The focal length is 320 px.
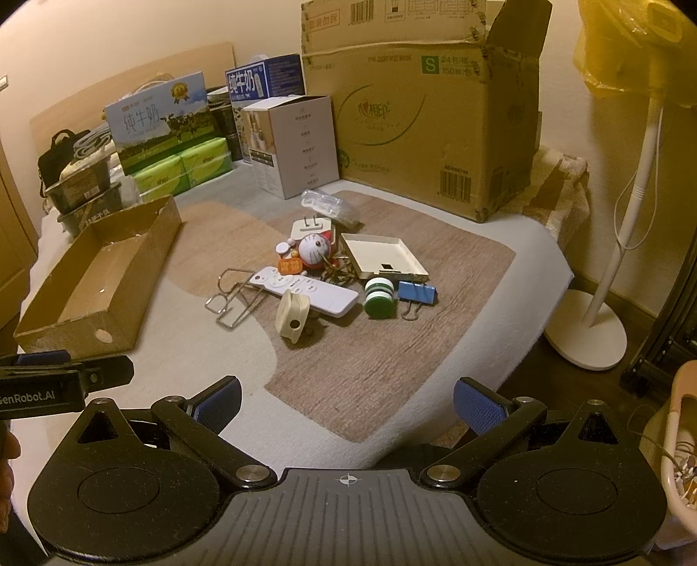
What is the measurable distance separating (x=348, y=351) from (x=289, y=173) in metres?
0.394

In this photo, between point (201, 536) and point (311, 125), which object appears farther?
point (311, 125)

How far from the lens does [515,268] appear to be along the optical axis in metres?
0.375

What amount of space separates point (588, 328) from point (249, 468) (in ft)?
3.534

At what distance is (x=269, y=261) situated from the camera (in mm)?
433

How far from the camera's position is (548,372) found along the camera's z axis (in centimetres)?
77.5

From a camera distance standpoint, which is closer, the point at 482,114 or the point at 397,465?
the point at 397,465

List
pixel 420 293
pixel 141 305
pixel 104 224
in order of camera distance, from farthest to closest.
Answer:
pixel 104 224
pixel 141 305
pixel 420 293

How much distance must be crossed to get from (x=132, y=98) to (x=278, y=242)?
580mm

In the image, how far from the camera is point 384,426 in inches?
9.72

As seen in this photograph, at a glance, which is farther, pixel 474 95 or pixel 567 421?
pixel 474 95

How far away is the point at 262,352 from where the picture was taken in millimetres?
317

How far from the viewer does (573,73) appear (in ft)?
1.893

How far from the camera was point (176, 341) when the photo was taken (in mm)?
335

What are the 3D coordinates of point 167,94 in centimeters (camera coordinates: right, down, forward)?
(-44.7, -51.1, 59.3)

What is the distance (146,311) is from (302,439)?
290 millimetres

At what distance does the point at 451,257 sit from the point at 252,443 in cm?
31.7

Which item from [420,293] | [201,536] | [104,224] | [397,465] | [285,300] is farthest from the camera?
[104,224]

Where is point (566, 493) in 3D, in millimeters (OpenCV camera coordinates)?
(42, 36, 43)

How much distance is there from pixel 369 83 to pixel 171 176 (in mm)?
517

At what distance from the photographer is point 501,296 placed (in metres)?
0.344

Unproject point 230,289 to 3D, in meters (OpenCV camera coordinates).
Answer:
(-0.150, -0.015, 0.397)

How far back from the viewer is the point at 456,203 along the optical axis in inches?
18.58
